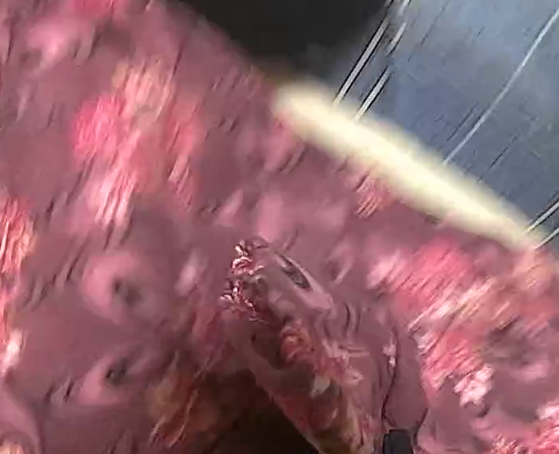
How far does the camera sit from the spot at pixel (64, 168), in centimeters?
13
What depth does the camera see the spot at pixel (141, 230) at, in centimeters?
14
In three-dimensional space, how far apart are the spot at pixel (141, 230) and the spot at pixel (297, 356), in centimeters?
8
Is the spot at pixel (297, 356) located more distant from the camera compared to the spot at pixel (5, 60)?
No
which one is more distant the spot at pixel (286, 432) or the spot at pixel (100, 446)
spot at pixel (286, 432)
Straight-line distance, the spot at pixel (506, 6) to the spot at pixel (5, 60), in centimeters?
22
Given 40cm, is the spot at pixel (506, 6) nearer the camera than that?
Yes
